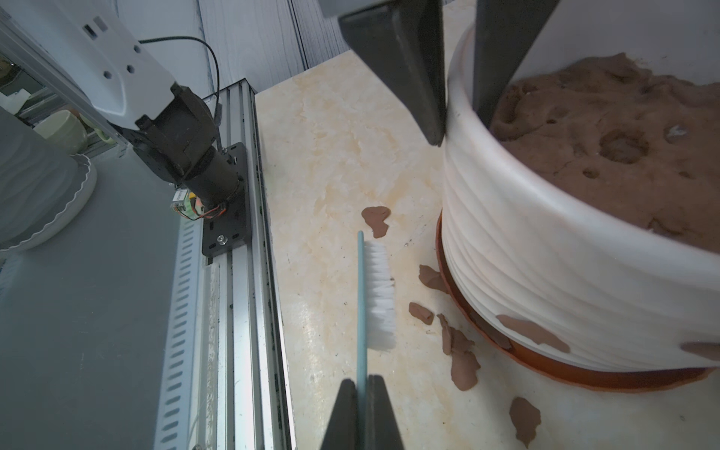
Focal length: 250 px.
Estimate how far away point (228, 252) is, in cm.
34.5
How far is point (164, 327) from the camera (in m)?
0.31
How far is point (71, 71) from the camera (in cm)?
22.6
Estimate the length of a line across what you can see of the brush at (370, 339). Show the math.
Physical size ~ 1.5 cm
Endpoints: (357, 339), (395, 340)
Size in pixels = sqrt((395 - 357)**2 + (340 - 339)**2) = 38 px
